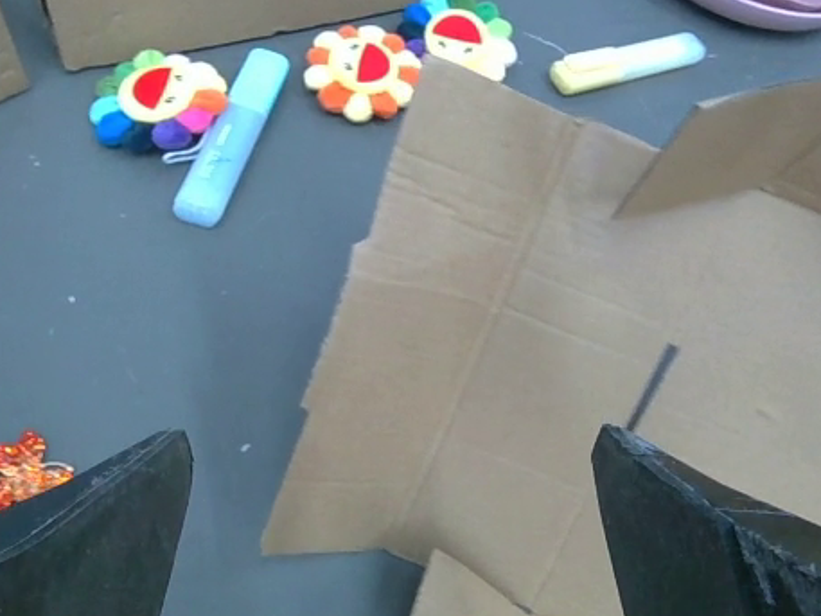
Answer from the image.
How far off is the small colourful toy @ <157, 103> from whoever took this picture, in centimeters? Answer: 35.5 cm
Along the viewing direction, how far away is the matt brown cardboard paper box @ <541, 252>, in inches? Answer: 9.3 in
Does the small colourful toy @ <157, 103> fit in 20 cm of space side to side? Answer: yes
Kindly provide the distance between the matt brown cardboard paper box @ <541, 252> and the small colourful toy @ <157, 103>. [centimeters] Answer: 22.7 cm
